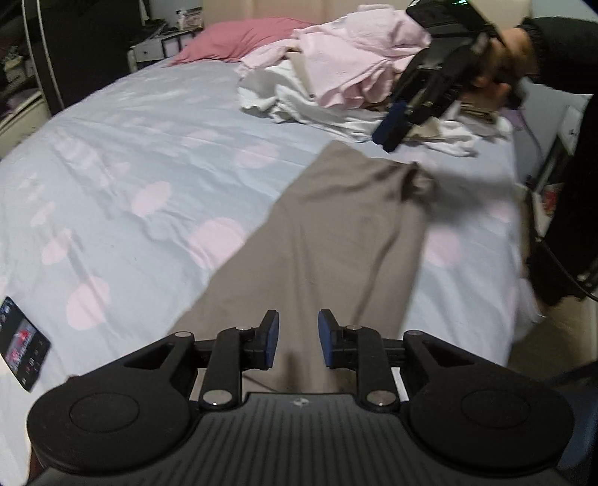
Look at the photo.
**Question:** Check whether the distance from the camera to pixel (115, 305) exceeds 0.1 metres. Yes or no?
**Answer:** yes

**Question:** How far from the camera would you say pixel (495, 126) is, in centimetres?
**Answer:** Close to 49.2 centimetres.

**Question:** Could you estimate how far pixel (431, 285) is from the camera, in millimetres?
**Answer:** 278 millimetres.

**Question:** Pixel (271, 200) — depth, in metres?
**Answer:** Close to 0.358 metres.

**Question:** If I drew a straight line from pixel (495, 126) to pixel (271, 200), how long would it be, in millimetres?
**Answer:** 561 millimetres or so.

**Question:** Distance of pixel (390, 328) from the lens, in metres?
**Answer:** Somewhere near 0.239 metres.

